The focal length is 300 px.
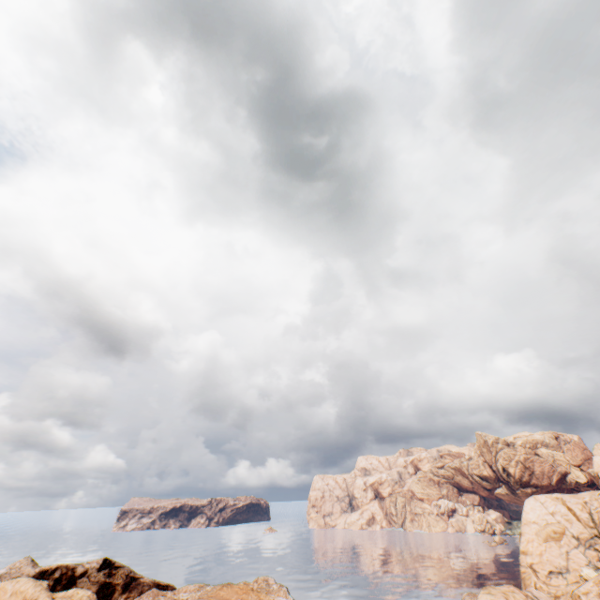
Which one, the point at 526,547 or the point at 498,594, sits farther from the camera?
the point at 526,547

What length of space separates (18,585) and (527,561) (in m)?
103

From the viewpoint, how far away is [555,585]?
65000 mm

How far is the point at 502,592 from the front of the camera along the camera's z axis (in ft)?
138

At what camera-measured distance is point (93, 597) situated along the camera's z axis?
2013 inches

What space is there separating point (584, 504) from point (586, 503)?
450 mm

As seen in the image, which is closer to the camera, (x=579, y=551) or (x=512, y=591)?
(x=512, y=591)

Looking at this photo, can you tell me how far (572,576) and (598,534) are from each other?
10.5 metres

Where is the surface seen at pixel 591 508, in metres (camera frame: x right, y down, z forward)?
(65.37, 46.85, 67.38)

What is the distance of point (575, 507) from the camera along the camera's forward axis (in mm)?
69750

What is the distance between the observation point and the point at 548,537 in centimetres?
7075

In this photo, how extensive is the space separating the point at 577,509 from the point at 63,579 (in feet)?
364

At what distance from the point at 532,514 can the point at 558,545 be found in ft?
23.8

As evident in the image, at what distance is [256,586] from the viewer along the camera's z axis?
54.9m

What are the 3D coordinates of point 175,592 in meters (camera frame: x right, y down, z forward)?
(-20.38, 48.07, 49.22)

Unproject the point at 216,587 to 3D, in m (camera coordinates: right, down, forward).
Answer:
(-10.95, 37.50, 39.16)

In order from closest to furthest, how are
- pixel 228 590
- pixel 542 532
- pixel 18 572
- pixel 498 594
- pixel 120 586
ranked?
pixel 228 590
pixel 498 594
pixel 18 572
pixel 120 586
pixel 542 532

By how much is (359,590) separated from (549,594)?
40658 millimetres

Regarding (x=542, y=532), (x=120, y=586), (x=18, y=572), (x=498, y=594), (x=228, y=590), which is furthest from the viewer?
(x=542, y=532)

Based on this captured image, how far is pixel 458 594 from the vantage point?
70625mm

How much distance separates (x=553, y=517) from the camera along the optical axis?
7288 cm

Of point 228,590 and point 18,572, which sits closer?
point 228,590

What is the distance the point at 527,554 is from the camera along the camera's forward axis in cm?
7138
